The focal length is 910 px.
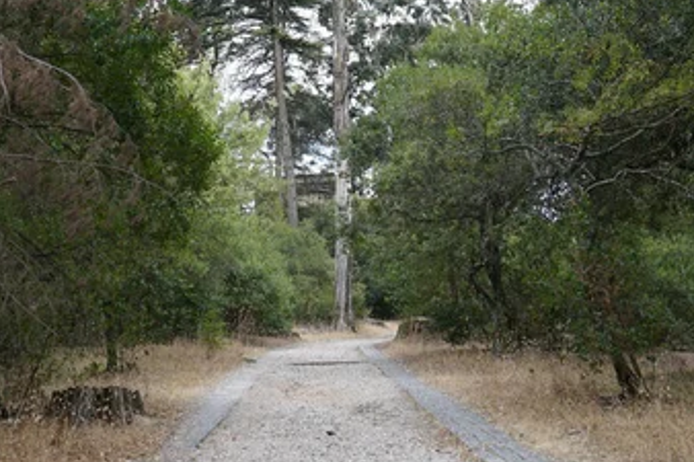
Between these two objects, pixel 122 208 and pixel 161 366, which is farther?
pixel 161 366

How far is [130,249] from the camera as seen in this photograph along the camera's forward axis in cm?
934

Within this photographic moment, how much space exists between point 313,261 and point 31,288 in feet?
105

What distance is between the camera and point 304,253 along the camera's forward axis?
128 ft

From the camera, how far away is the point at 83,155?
7.23 m

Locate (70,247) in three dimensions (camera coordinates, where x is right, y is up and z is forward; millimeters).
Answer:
(-2436, -145, 7949)

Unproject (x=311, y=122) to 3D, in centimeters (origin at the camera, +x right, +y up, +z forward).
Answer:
(-167, 503, 4201)

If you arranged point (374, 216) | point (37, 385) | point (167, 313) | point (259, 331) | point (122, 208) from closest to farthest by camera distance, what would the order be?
point (122, 208)
point (37, 385)
point (167, 313)
point (374, 216)
point (259, 331)

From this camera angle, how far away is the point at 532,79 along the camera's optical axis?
12623 millimetres

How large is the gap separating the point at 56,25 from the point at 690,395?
7621mm

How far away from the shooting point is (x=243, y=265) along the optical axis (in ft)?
90.1

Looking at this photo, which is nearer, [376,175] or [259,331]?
[376,175]

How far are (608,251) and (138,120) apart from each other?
215 inches

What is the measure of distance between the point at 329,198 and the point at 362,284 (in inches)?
311

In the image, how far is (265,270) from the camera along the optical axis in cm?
2945

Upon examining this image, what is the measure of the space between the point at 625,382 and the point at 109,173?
6.42 metres

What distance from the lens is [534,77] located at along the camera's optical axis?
12.6 meters

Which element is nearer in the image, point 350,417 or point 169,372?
point 350,417

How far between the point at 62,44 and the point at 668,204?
7384 millimetres

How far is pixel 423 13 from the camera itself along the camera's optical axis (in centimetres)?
3630

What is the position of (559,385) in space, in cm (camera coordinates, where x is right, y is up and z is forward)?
(271, -197, 1194)

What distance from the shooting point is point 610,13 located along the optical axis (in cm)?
1050

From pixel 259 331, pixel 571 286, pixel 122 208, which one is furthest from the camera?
pixel 259 331
